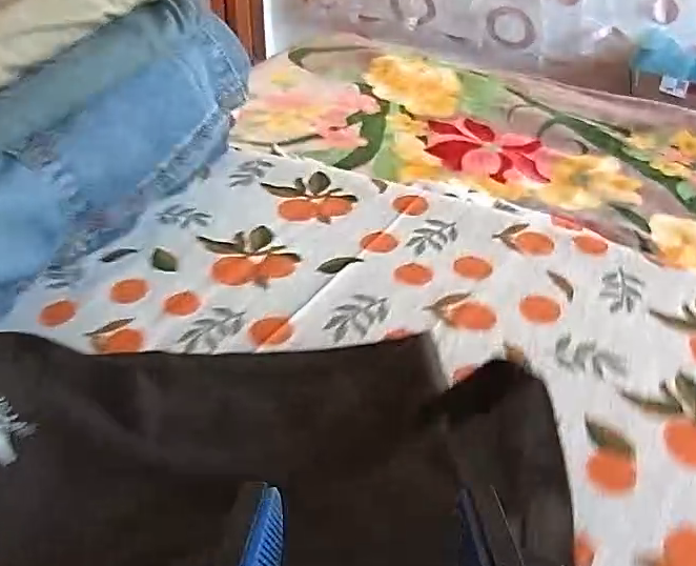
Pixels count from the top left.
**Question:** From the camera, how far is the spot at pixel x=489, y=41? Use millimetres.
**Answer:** about 1860 mm

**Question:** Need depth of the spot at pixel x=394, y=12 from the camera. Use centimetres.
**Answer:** about 194.6 cm

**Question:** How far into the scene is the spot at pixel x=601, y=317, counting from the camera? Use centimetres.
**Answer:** about 27.4 cm

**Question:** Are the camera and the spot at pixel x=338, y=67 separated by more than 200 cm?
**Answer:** nope

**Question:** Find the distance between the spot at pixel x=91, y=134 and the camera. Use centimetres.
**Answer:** about 29.6 cm

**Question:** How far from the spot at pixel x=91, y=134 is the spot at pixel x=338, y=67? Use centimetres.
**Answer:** about 92.9 cm

